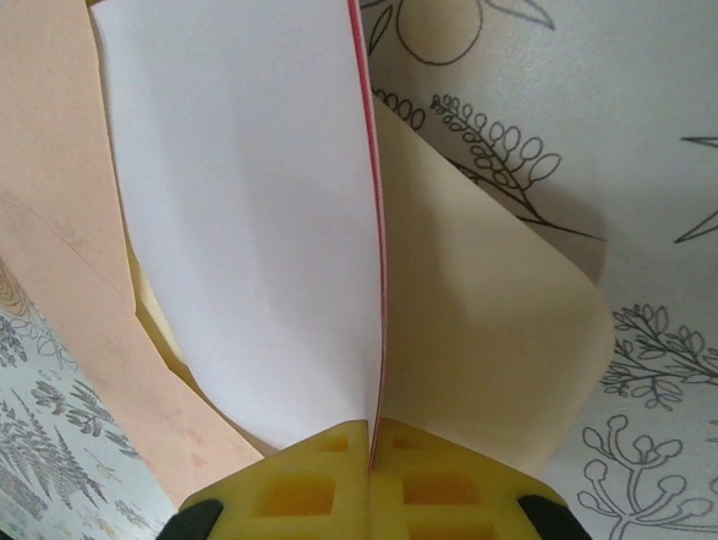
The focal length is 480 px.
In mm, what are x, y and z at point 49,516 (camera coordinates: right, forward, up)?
(-203, 314, -161)

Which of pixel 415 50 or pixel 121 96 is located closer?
pixel 415 50

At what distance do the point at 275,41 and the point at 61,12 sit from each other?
1.93 inches

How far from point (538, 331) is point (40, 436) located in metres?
0.256

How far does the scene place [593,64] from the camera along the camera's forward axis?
5.5 cm

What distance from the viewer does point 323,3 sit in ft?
0.212

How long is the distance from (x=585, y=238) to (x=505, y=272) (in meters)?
0.012

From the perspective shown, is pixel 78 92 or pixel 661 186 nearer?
pixel 661 186

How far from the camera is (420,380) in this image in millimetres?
91

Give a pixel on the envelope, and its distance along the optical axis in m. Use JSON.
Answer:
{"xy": [29, 176], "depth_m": 0.123}

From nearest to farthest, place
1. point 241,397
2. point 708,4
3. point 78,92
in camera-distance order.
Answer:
point 708,4, point 78,92, point 241,397

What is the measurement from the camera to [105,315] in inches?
5.49

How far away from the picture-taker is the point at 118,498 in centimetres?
22.4

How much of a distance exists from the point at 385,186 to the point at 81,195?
83 millimetres

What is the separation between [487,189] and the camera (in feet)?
0.225

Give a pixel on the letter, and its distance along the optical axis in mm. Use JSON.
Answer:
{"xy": [237, 213], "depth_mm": 92}

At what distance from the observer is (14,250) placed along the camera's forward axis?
5.93 inches

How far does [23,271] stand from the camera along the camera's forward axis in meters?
0.154

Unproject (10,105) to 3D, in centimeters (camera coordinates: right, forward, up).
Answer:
(-8.2, 11.2, 3.9)
